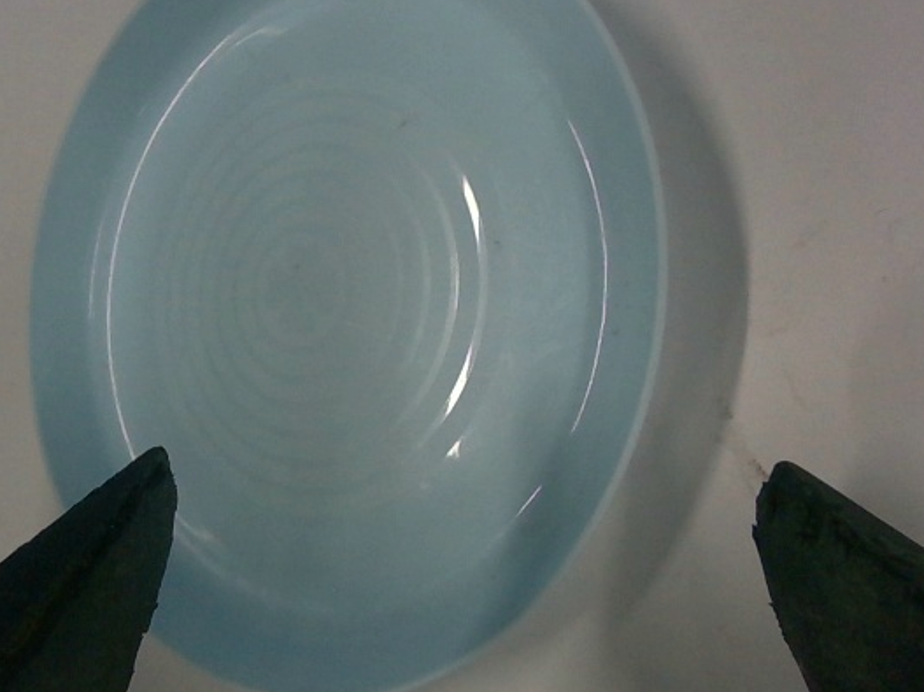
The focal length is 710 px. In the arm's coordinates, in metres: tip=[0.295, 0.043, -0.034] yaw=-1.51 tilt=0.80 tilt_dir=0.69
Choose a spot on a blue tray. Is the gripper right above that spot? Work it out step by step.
Blue tray: at (337, 284)
Going straight down, the gripper lands at: (562, 455)
Gap right in the image ≈ -0.056 m
Gap up in the image ≈ 0.037 m
Image right, in the arm's axes = (cos(yaw), sin(yaw)) = (cos(-1.51), sin(-1.51)) = (0.061, -0.998)
Image up, in the arm's axes = (-sin(yaw), cos(yaw)) = (0.998, 0.061)
Move = gap right * image right + gap up * image up = -0.056 * (0.061, -0.998) + 0.037 * (0.998, 0.061) = (0.034, 0.058) m
New position = tip + move = (0.295, 0.043) + (0.034, 0.058) = (0.329, 0.101) m
Length of the move = sqrt(0.034^2 + 0.058^2) = 0.067 m
Lined up (within 0.02 m)? 0.067 >= 0.02, so no
